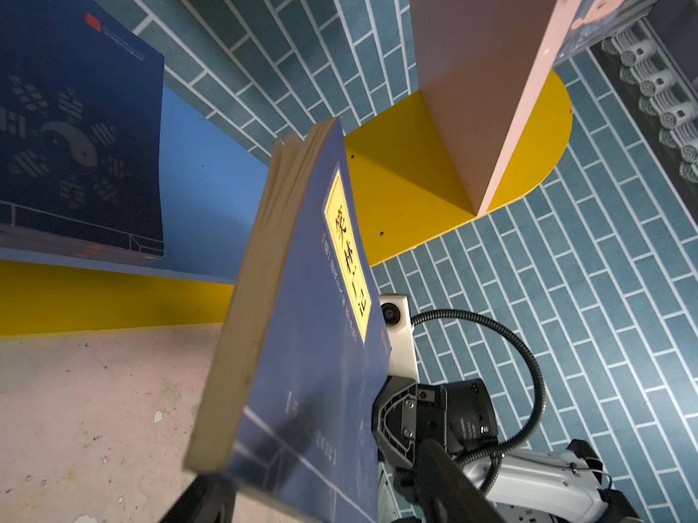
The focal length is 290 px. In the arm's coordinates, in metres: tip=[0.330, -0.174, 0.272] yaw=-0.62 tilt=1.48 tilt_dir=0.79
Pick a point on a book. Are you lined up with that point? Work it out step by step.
Book: at (299, 369)
Where the gripper would land, going straight down: (310, 460)
Error right in the picture ≈ -0.024 m
Error up in the picture ≈ 0.013 m
Picture right, in the arm's axes = (cos(yaw), sin(yaw)) = (cos(-0.62), sin(-0.62)) = (0.814, -0.581)
Picture up, in the arm's axes = (-sin(yaw), cos(yaw)) = (0.581, 0.814)
Move = error right × picture right + error up × picture up = -0.024 × (0.814, -0.581) + 0.013 × (0.581, 0.814) = (-0.012, 0.025) m
Goal = tip + move = (0.330, -0.174) + (-0.012, 0.025) = (0.318, -0.149) m
Length of the move = √((-0.012)² + 0.025²) = 0.028 m
Lined up (within 0.02 m)? 0.028 ≥ 0.02, so no
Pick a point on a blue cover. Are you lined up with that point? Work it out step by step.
Blue cover: at (40, 91)
Where the gripper would land, going straight down: (310, 460)
Error right in the picture ≈ -0.138 m
Error up in the picture ≈ 0.124 m
Picture right, in the arm's axes = (cos(yaw), sin(yaw)) = (cos(-0.62), sin(-0.62)) = (0.814, -0.581)
Picture up, in the arm's axes = (-sin(yaw), cos(yaw)) = (0.581, 0.814)
Move = error right × picture right + error up × picture up = -0.138 × (0.814, -0.581) + 0.124 × (0.581, 0.814) = (-0.040, 0.181) m
Goal = tip + move = (0.330, -0.174) + (-0.040, 0.181) = (0.290, 0.007) m
Length of the move = √((-0.040)² + 0.181²) = 0.185 m
Lined up (within 0.02 m)? 0.185 ≥ 0.02, so no
